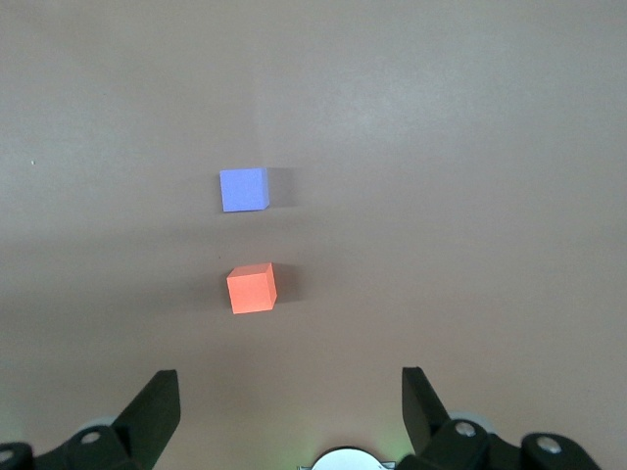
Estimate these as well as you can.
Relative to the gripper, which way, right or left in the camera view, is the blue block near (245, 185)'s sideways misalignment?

left

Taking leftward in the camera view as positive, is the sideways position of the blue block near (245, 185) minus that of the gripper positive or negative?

positive

